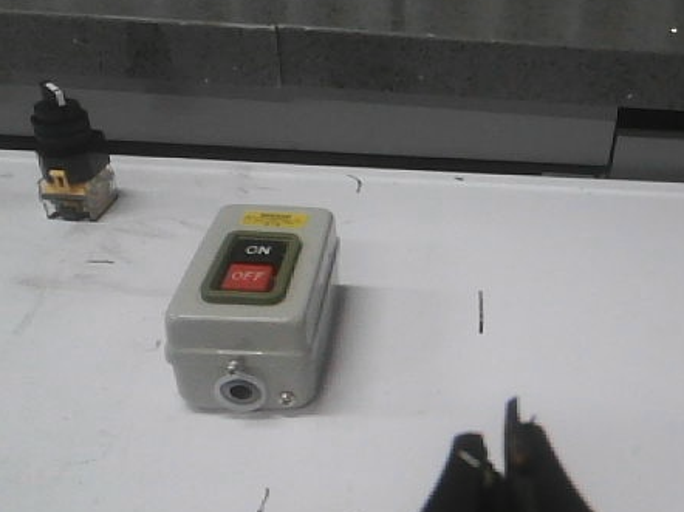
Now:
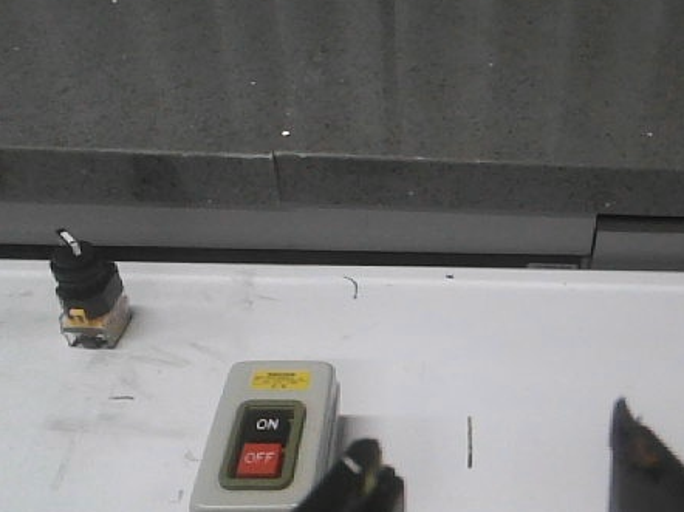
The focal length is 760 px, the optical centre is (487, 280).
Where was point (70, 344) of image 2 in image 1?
[48, 215]
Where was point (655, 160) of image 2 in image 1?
[680, 48]
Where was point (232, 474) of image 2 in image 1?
[217, 287]
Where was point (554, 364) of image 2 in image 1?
[572, 252]
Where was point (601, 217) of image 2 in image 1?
[622, 114]
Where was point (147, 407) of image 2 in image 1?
[127, 270]
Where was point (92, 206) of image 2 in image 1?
[82, 88]
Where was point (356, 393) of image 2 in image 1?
[356, 268]
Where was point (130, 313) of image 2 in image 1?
[116, 193]
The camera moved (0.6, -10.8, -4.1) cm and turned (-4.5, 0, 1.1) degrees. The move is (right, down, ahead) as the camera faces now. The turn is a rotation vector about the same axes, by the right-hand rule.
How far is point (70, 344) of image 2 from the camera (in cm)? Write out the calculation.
Match in image 1: (48, 215)
Lens distortion: small
Without the rotation = (48, 215) rotated by (4.5, 0, -1.1) degrees = (42, 163)
Parallax in y = 163 − 344 = -181 px
Pixels from centre = 163 − 280 = -117 px
Depth = (focal length × move down − pixels from centre × move ahead) / parallax = (760 × (-10.8) − (-117) × (-4.1)) / (-181) = (-8208 − 479.7) / (-181) = -8687.7 / (-181) = 48.0 cm
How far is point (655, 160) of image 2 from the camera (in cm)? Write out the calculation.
Match in image 1: (680, 48)
Lens distortion: small
Without the rotation = (680, 48) rotated by (4.5, 0, -1.1) degrees = (680, -23)
Parallax in y = -23 − 160 = -183 px
Pixels from centre = -23 − 280 = -303 px
Depth = (focal length × move down − pixels from centre × move ahead) / parallax = (760 × (-10.8) − (-303) × (-4.1)) / (-183) = (-8208 − 1242.3) / (-183) = -9450.3 / (-183) = 51.6 cm
